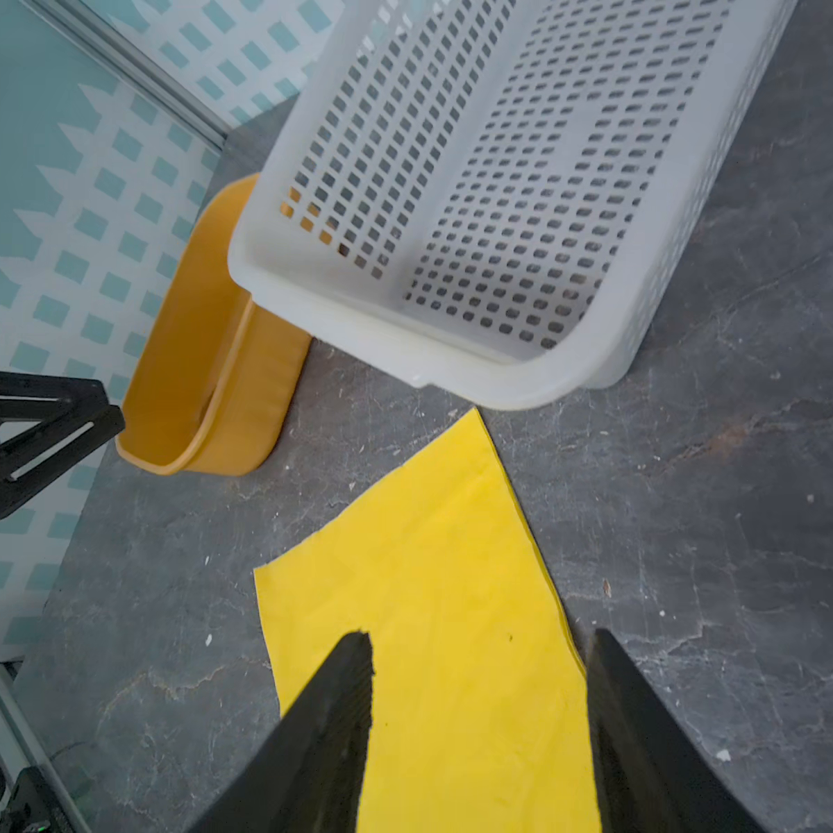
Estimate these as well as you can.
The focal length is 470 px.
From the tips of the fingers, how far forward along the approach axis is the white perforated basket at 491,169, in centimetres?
29.7
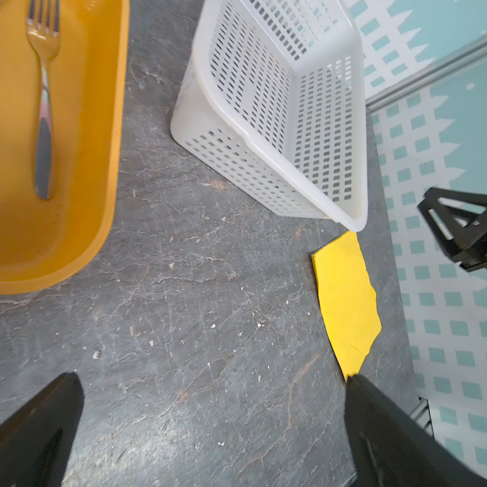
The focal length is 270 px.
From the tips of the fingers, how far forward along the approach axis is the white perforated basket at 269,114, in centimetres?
38.0
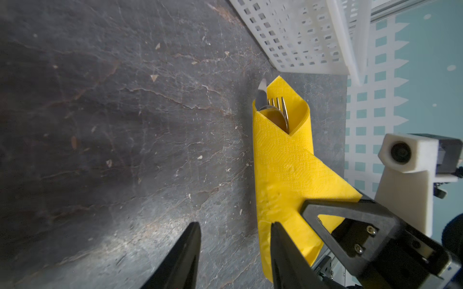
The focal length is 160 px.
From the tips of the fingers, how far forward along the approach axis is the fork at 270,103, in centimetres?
12.6
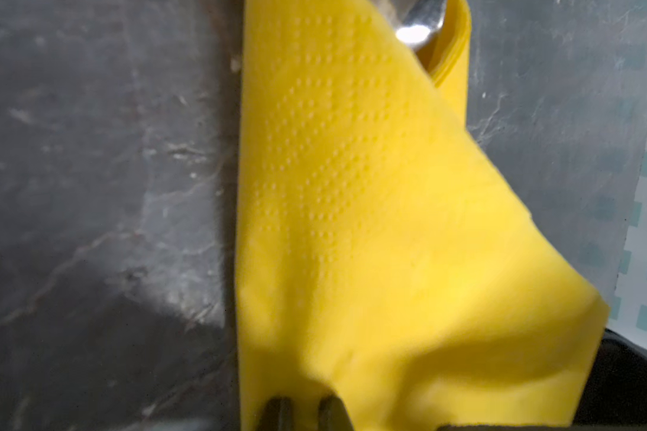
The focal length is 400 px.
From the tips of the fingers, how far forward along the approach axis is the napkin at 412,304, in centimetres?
1.6
